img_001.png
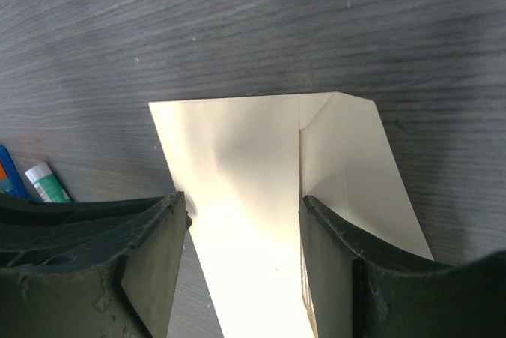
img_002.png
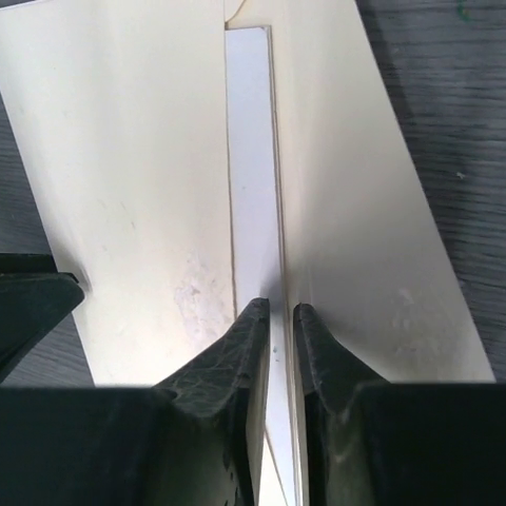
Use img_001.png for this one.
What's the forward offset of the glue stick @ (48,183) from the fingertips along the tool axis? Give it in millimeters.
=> 94 mm
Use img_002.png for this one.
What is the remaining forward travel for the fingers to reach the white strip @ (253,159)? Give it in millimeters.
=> 25 mm
